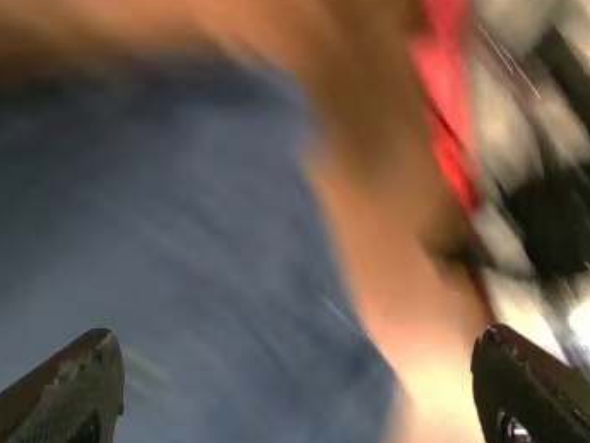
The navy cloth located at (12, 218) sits 22.5 cm from the camera.
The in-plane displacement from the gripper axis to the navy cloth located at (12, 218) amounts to 11.6 cm to the left and 4.8 cm down.
